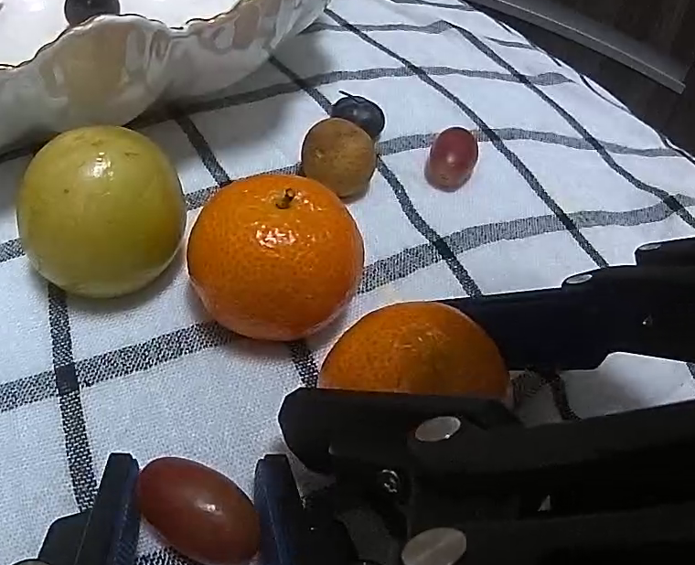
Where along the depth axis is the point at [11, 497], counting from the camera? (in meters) 0.107 meters
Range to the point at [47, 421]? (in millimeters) 122 millimeters
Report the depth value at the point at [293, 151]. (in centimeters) 21.0 centimeters
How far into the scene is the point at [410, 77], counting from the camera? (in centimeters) 26.0 centimeters
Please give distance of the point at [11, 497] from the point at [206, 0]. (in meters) 0.270 meters
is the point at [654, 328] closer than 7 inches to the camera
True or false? true
